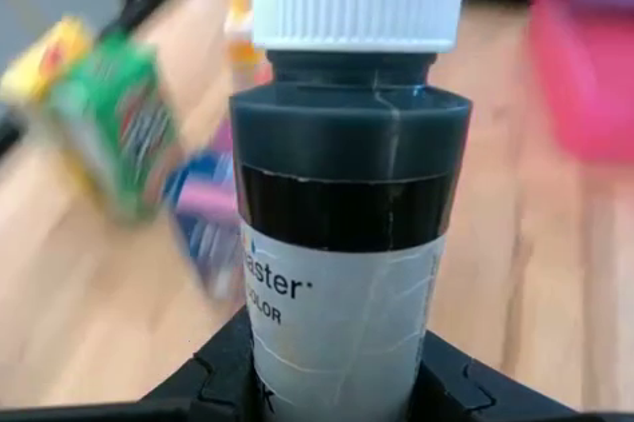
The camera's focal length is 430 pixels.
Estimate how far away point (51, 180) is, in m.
0.416
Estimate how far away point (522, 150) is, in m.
0.391
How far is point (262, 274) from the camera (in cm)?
6.5
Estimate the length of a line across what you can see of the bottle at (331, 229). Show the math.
True span ≈ 2.9 cm
Endpoints: (241, 229), (444, 229)
Apparent span = 444 − 241 = 203 px
